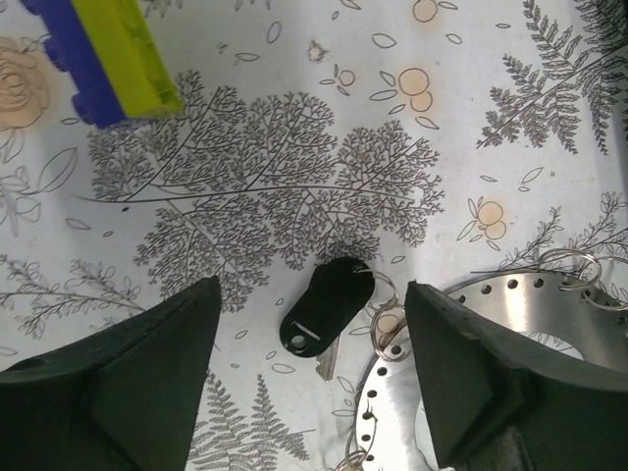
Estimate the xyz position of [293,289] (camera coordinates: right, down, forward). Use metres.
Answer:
(-0.008, 0.022, 0.170)

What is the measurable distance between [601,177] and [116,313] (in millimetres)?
202

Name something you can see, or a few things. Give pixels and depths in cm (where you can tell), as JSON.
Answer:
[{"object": "hoop", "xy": [514, 300]}, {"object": "lime-and-blue block", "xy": [111, 59], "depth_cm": 11.6}]

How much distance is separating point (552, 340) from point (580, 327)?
13mm

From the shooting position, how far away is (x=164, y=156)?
154 mm

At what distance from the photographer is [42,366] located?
7.4 cm

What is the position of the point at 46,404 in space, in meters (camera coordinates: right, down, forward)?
(-0.037, 0.023, 0.057)

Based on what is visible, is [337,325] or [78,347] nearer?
[78,347]

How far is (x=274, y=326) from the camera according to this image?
17.3cm

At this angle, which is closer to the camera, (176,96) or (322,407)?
(176,96)

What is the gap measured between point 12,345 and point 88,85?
0.115 m

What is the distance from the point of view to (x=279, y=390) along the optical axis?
0.181 m

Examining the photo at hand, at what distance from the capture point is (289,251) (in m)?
0.166

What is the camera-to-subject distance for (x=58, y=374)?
0.068m

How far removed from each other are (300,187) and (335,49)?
0.166ft

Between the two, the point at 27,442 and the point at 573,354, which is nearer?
the point at 27,442

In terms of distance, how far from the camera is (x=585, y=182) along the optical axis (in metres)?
0.167

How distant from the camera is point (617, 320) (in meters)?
0.181
